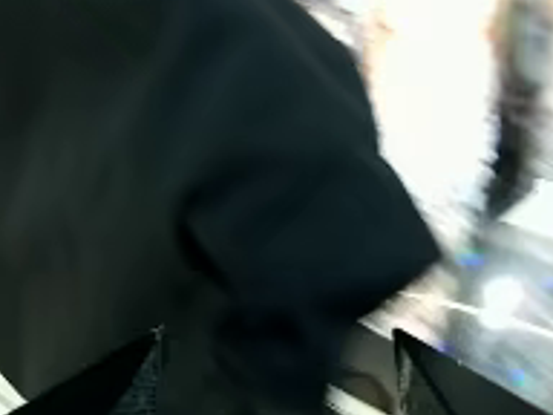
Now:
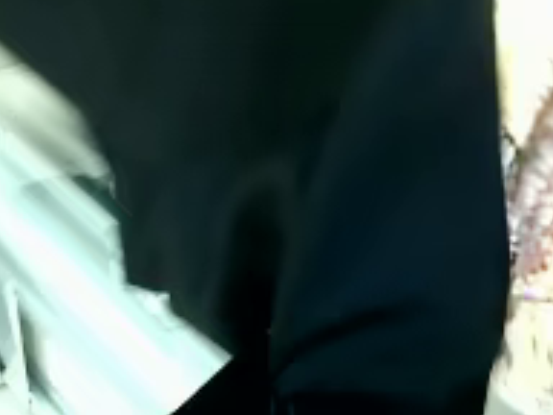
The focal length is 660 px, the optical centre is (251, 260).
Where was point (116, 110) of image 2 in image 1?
out of view
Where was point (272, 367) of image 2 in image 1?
on the gripper
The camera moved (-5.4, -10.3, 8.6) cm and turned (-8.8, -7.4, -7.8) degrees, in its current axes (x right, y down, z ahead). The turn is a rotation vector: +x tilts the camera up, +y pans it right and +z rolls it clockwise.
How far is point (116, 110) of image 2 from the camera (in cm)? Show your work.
In image 1: out of view, so can't triangulate
Depth by eye ~ 30.3 cm
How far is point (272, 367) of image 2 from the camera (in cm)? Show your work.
In image 1: it moves with the camera, so can't triangulate
Depth by eye ~ 14.2 cm
